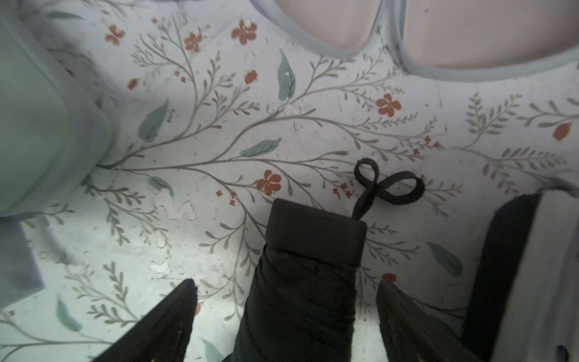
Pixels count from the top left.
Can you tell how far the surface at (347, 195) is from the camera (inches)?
Close to 5.1 inches.
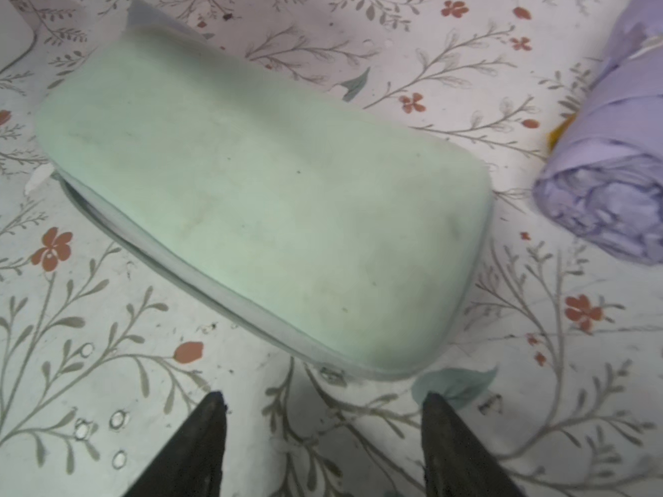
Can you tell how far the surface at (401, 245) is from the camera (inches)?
Close to 4.3 inches.
